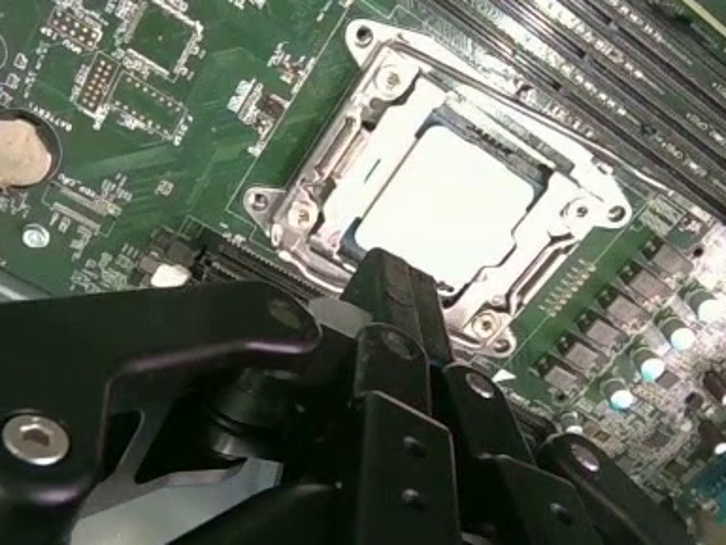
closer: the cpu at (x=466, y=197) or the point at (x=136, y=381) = the point at (x=136, y=381)
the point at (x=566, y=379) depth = 25.7 cm
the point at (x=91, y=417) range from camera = 7.4 cm
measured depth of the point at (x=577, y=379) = 26.4 cm
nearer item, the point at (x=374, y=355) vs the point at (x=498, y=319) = the point at (x=374, y=355)
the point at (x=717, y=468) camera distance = 28.3 cm
